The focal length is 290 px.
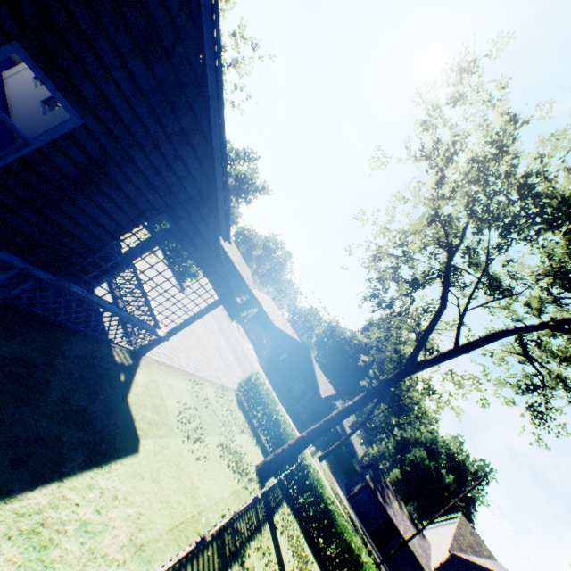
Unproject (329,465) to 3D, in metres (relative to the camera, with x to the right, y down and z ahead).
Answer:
(6.37, 25.92, 41.16)

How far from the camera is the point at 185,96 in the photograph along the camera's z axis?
476 cm

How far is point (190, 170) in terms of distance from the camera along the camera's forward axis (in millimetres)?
5766

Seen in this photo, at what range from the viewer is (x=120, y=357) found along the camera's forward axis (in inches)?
332

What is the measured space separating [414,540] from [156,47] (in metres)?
48.2

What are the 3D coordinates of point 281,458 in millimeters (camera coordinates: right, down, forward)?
(-182, 7847, 12977)

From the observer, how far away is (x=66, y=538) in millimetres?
4230

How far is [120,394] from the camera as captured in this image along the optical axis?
7402 millimetres

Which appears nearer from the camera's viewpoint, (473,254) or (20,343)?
(20,343)

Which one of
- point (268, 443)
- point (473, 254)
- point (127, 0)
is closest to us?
point (127, 0)

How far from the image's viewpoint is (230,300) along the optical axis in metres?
9.16

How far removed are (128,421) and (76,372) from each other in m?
1.76

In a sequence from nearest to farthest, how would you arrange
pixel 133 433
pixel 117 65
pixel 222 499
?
pixel 117 65 < pixel 133 433 < pixel 222 499

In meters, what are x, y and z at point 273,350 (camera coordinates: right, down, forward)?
(-1.95, 10.49, 46.31)

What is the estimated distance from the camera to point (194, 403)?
36.8 feet

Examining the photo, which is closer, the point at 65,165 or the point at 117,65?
the point at 117,65

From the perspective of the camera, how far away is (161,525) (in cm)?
605

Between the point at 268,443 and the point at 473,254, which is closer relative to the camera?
the point at 473,254

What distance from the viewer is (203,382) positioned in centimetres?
1370

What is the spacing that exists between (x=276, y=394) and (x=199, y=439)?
25.7 metres

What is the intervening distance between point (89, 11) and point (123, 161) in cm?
195

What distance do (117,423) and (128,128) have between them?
627 cm

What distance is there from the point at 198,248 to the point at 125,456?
16.0ft
